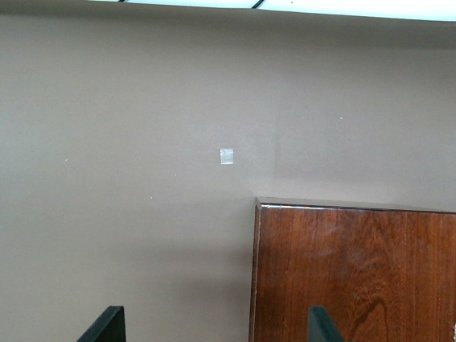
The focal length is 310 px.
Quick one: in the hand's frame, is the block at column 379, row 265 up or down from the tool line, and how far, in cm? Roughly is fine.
4cm down
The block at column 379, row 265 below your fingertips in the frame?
no
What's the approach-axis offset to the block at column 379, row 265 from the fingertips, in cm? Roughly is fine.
22cm
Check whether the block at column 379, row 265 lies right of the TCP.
yes
